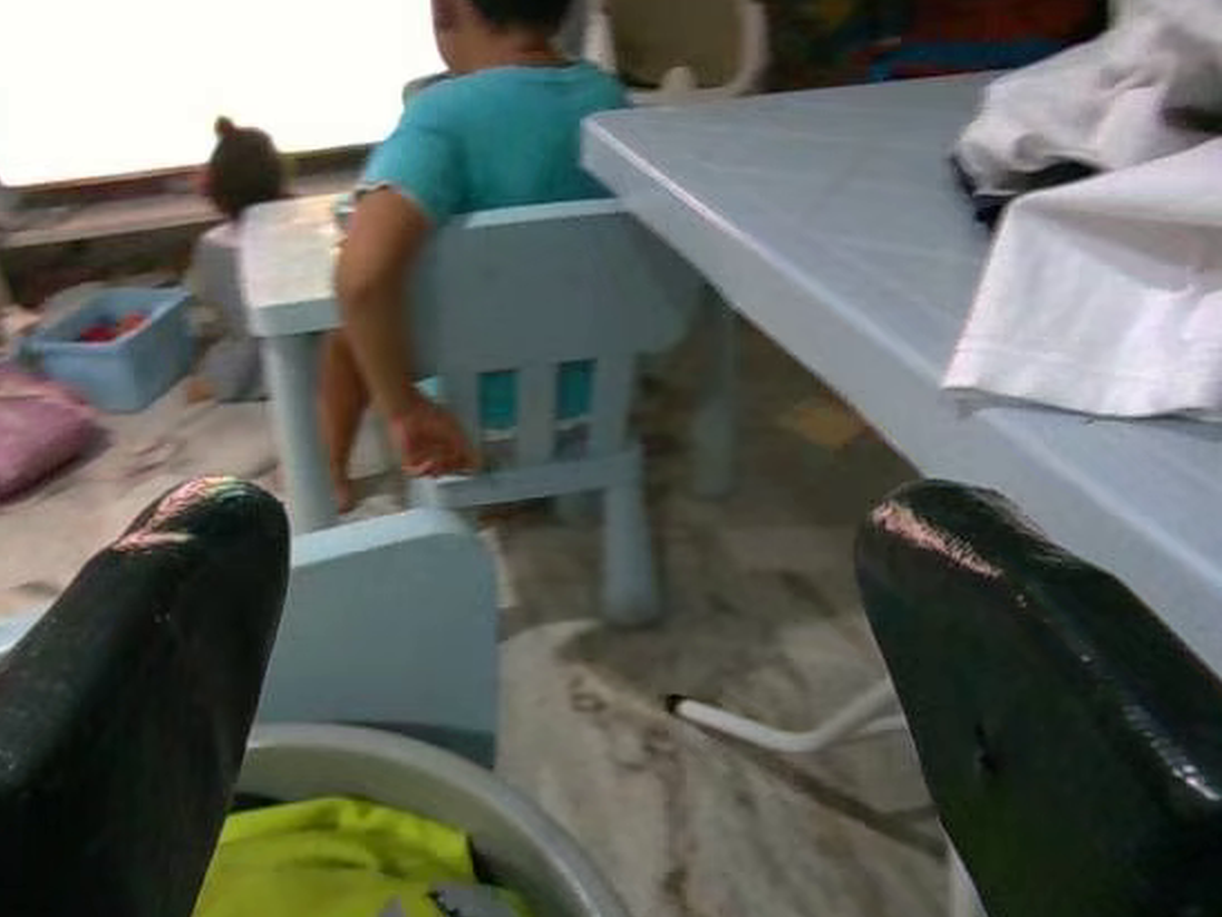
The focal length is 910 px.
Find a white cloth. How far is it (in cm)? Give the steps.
Position in the image: (1096, 317)
Endpoints: (1083, 184), (1083, 409)
Size in pixels = 409 − 184 = 225 px
Physical size ≈ 7.8 cm
Depth = focal length × physical size ÷ size in pixels = 910 × 7.8 ÷ 225 = 31.5 cm
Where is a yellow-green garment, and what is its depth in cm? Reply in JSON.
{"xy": [342, 904], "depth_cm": 29.3}
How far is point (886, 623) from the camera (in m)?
0.098
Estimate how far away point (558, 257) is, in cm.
90.1
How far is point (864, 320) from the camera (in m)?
0.387
